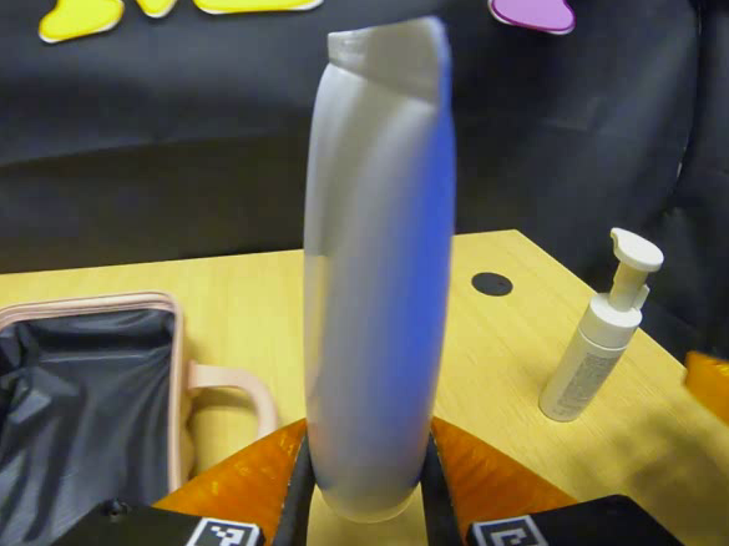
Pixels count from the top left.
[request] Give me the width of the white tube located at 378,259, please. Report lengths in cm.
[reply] around 3 cm
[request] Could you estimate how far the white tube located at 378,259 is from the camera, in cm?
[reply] around 8 cm
